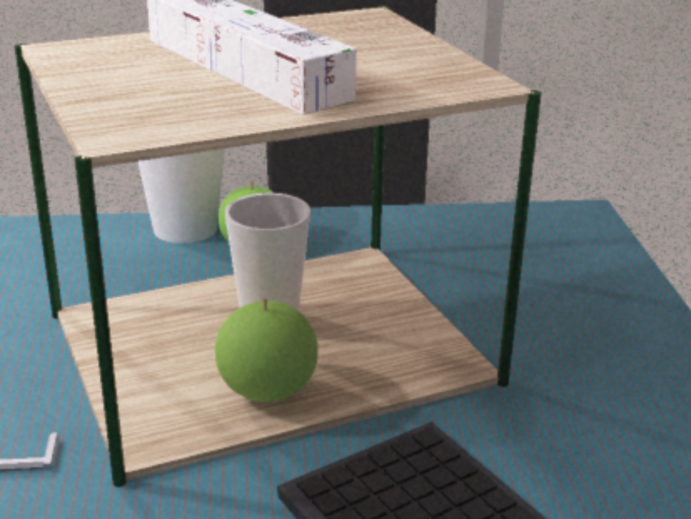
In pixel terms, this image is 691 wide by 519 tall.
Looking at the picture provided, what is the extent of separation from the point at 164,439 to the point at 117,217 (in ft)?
1.259

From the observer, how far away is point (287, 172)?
2.682 meters

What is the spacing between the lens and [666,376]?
82.8 cm

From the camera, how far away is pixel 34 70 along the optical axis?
726 millimetres

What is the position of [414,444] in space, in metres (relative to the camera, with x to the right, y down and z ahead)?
(0.048, 0.129, 0.719)

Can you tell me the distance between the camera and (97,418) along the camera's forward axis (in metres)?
0.755

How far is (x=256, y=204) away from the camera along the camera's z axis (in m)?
0.856

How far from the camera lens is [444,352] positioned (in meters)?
0.839

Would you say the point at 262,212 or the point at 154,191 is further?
the point at 154,191

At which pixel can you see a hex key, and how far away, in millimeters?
(0, 464), 708 millimeters

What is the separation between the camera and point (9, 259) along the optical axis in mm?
978

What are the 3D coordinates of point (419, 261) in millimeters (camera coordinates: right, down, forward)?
(71, 2, 990)

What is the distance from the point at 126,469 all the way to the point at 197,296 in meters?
0.235

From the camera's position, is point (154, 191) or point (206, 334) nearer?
point (206, 334)

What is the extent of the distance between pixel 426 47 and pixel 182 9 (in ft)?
0.609

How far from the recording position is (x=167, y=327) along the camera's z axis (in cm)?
86.4

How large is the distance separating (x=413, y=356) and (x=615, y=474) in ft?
0.619
